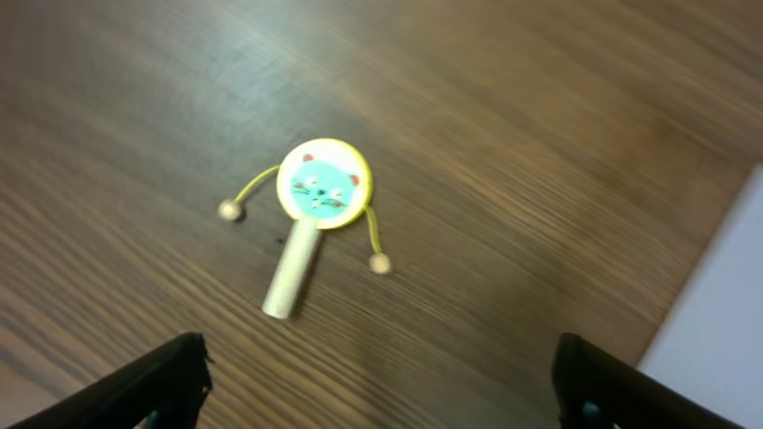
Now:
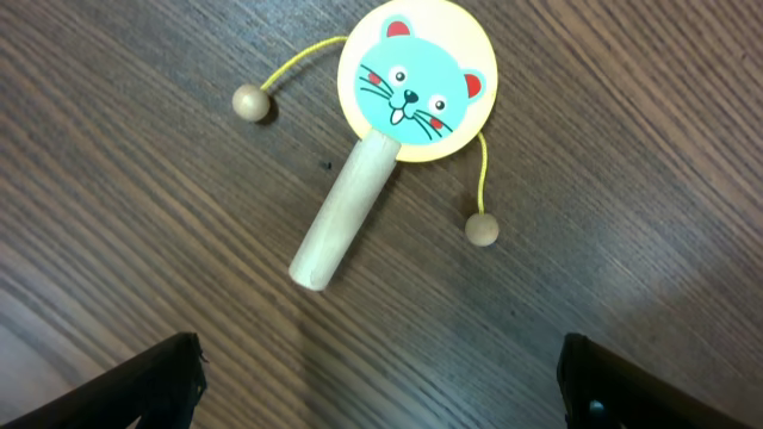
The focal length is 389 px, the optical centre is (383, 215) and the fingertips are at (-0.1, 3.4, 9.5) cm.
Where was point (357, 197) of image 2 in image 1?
[298, 254]
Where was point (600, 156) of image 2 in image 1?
[442, 208]
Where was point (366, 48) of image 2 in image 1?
[292, 169]
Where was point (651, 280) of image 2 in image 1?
[500, 281]
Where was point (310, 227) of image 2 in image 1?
[272, 277]
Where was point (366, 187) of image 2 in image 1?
[303, 247]
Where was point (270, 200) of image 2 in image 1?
[246, 269]
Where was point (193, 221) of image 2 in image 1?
[197, 291]
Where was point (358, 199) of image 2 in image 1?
[299, 255]
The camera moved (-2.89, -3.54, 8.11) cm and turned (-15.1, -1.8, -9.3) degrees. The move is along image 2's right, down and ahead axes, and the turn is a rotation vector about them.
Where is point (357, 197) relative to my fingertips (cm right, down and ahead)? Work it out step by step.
Match in image 1: (298, 254)
Lens distortion: small
With the camera's turn undone = (298, 254) rotated by (15.1, 1.8, 9.3) degrees = (313, 138)
Parallax in y = 138 - 197 = -59 px
Pixels from centre = 138 - 215 = -77 px
Depth = (focal length × move down - pixels from centre × move ahead) / parallax = (389 × (-3.54) - (-77) × 8.11) / (-59) = (-1377.06 - (-624.47)) / (-59) = -752.59 / (-59) = 12.8 cm
Right of the camera = (x - centre x) × depth / focal length = (357 - 383) × 12.8 / 389 = -0.9 cm
Down from the camera = (y - centre y) × depth / focal length = (197 - 215) × 12.8 / 389 = -0.6 cm
From the fingertips = (right, down, depth) - fingertips = (-0.9, -0.6, 12.8) - (-0.1, 3.4, 9.5) = (-0.8, -4.0, 3.3) cm
Would the fingertips close on that exact spot? no
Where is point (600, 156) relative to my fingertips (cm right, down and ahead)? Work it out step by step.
Match in image 1: (442, 208)
Lens distortion: small
With the camera's turn undone = (442, 208) rotated by (15.1, 1.8, 9.3) degrees = (466, 114)
Parallax in x = 466 - 600 = -134 px
Pixels from centre = 466 - 383 = 83 px
Depth = (focal length × move right - pixels from centre × move ahead) / parallax = (389 × (-2.89) - 83 × 8.11) / (-134) = (-1124.21 - 673.13) / (-134) = -1797.34 / (-134) = 13.4 cm
Right of the camera = (x - centre x) × depth / focal length = (600 - 383) × 13.4 / 389 = 7.5 cm
Down from the camera = (y - centre y) × depth / focal length = (156 - 215) × 13.4 / 389 = -2.0 cm
From the fingertips = (right, down, depth) - fingertips = (7.5, -2.0, 13.4) - (-0.1, 3.4, 9.5) = (7.6, -5.4, 3.9) cm
Would the fingertips close on that exact spot? no
